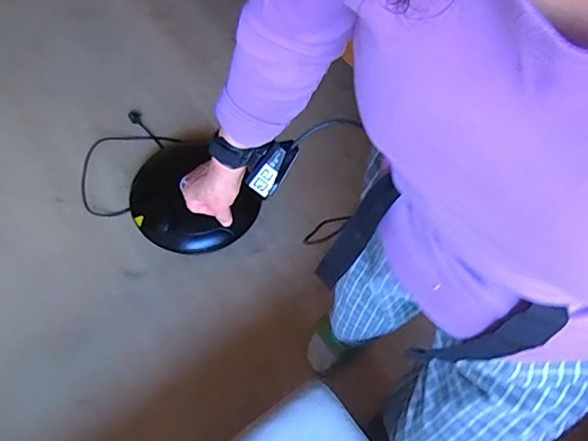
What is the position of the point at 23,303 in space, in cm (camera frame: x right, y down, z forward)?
(-68.6, 20.6, 123.1)

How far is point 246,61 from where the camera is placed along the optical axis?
0.44 metres

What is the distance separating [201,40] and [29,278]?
33.83 inches

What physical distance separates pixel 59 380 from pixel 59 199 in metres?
0.47

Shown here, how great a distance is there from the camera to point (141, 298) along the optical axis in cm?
124.6

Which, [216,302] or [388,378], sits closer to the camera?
[388,378]

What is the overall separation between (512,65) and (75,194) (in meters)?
1.33

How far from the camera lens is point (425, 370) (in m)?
0.63

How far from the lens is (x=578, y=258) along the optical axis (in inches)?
9.27

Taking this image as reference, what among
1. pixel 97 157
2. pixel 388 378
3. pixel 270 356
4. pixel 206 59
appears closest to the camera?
pixel 388 378

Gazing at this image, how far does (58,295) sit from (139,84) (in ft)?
2.21

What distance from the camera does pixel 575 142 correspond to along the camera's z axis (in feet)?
0.66

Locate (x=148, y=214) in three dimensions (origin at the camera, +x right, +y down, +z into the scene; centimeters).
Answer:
(-36.4, -1.7, 120.2)

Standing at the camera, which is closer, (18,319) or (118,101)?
(18,319)

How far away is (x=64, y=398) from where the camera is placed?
1132 mm

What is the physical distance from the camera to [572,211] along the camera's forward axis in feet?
0.72

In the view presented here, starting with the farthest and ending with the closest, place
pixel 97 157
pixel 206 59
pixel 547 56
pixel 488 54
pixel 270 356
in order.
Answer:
pixel 206 59, pixel 97 157, pixel 270 356, pixel 488 54, pixel 547 56

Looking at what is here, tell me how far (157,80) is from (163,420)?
974 millimetres

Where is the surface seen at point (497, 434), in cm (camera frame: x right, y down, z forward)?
(22.3, 23.2, 54.3)

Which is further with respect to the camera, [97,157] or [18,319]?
[97,157]

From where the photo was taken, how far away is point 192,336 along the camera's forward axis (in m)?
1.18

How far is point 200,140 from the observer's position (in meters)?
1.35

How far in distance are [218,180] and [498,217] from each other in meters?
0.38
